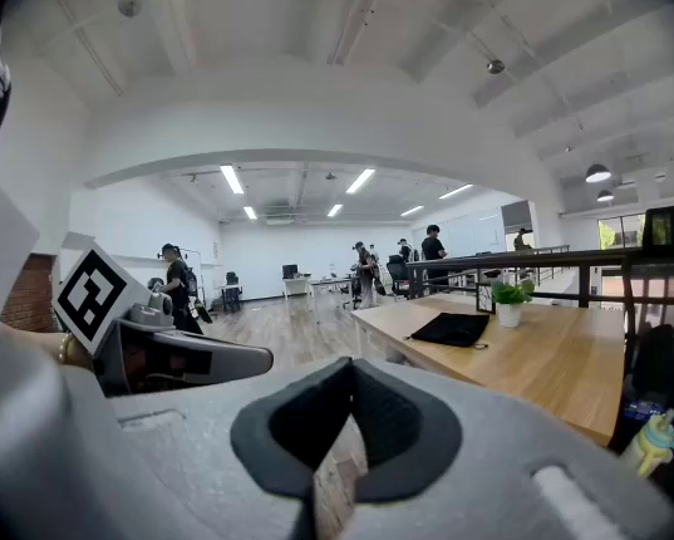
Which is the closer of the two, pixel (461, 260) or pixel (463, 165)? pixel (461, 260)
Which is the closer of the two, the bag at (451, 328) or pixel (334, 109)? the bag at (451, 328)
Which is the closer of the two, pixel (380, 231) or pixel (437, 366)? pixel (437, 366)
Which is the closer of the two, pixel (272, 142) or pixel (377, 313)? pixel (377, 313)
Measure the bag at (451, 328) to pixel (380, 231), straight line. 547cm
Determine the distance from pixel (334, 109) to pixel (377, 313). 202cm
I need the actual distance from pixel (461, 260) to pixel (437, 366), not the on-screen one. 113cm
